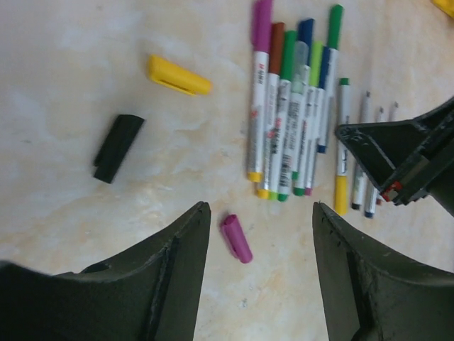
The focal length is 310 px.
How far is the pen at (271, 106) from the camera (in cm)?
24.7
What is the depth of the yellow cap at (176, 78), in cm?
19.6
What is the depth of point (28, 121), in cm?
15.0
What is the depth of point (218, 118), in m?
0.22
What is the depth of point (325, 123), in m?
0.30
